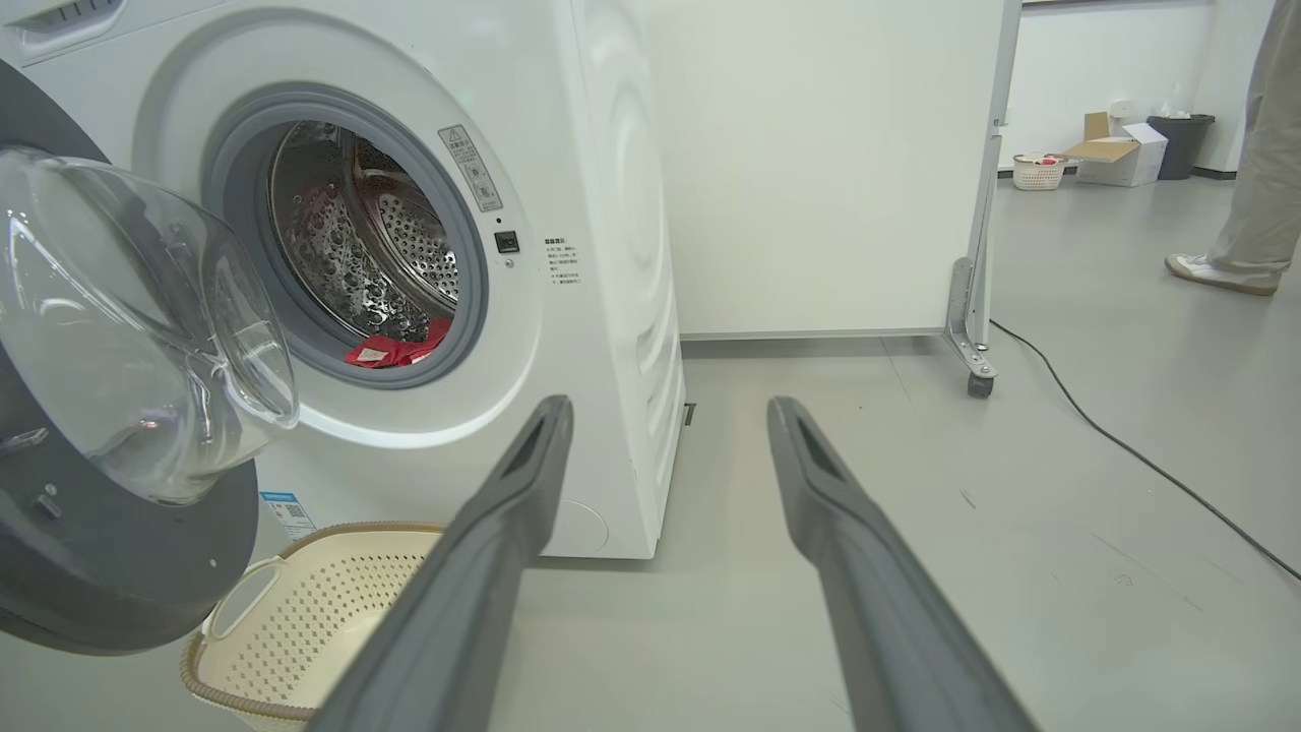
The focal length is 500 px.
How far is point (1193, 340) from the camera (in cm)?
97.9
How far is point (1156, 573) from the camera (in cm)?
55.1
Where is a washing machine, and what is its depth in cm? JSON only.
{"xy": [409, 138], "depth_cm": 44.2}
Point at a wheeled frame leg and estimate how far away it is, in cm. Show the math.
Pixel: (959, 291)
Endpoints: (953, 273), (979, 396)
Span in the image = sqrt((979 - 953)^2 + (396 - 273)^2) = 126 px
True span ≈ 23.4 cm
Depth = focal length * true span / span in the image = 500 * 23.4 / 126 = 92.9 cm
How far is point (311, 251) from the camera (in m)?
0.598
